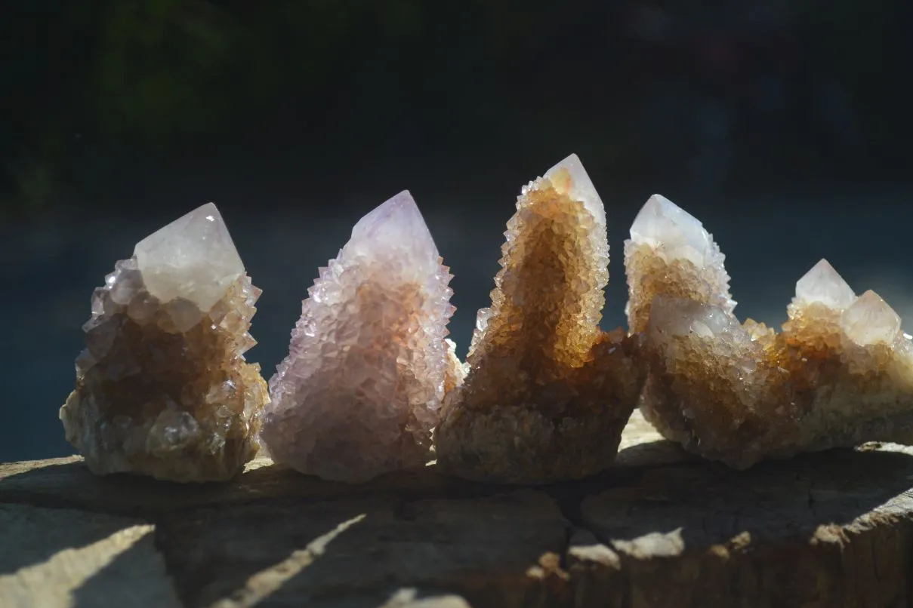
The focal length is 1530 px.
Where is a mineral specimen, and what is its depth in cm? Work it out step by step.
Position in the image: (544, 348)
Opposite edges: (522, 480), (575, 159)
Apparent size = sqrt((575 - 522)^2 + (480 - 159)^2) = 325 px
Physical size ≈ 5.6 cm
Depth = focal length * physical size / apparent size = 1530 * 5.6 / 325 = 26.4 cm
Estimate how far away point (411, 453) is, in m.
0.266
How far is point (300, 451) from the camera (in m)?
0.260
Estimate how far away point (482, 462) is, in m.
0.263
